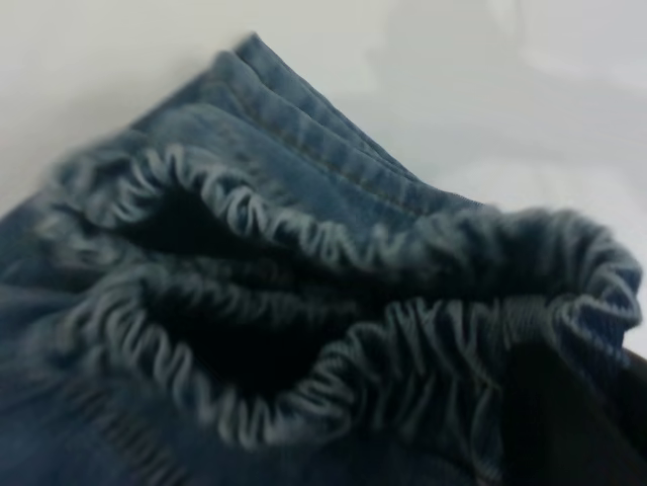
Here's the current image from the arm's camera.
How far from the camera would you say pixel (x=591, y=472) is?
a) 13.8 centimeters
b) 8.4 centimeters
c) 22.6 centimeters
b
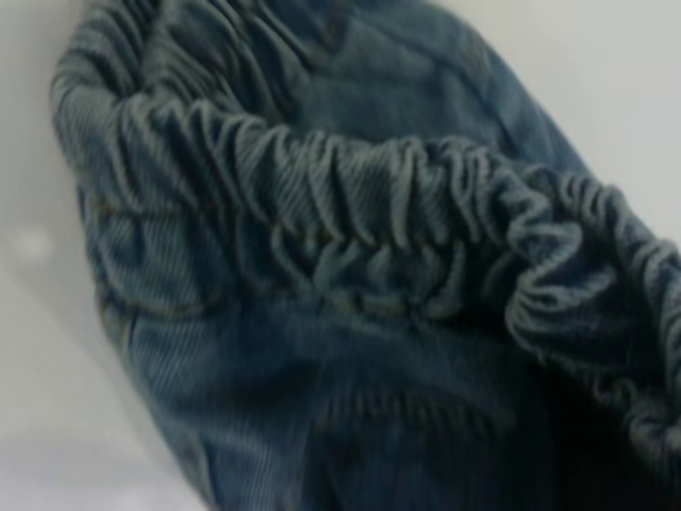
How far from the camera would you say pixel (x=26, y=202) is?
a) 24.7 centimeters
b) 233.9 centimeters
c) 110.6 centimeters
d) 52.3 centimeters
a
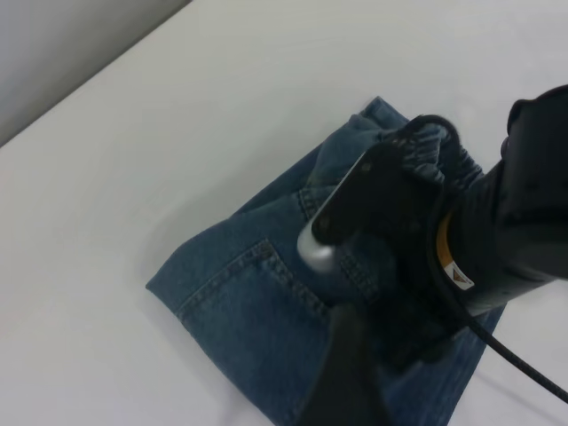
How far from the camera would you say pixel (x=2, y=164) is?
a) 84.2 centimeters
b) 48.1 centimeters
b
